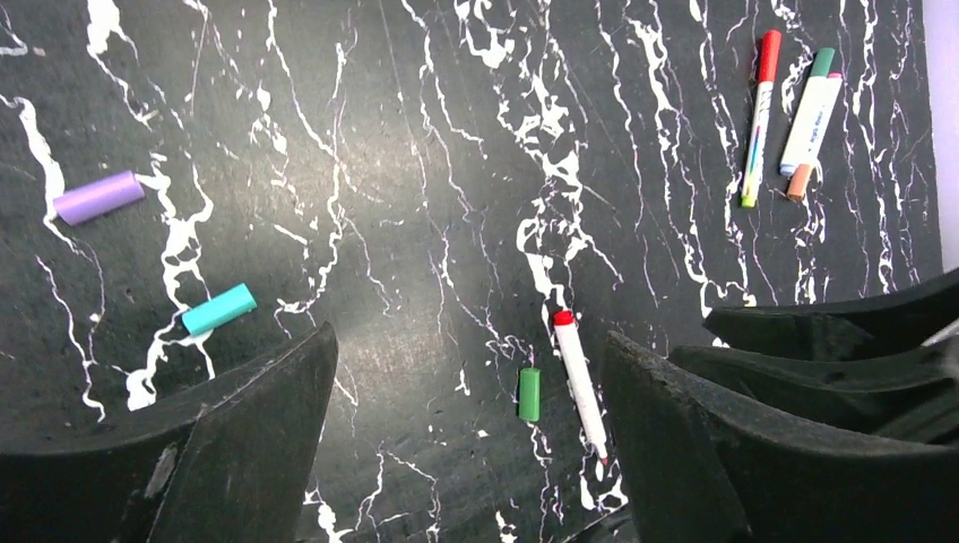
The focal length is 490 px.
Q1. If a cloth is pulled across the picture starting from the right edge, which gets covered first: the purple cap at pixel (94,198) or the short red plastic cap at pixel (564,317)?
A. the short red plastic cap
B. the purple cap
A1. A. the short red plastic cap

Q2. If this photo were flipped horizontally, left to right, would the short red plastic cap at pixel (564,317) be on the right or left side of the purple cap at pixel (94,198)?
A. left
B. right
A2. A. left

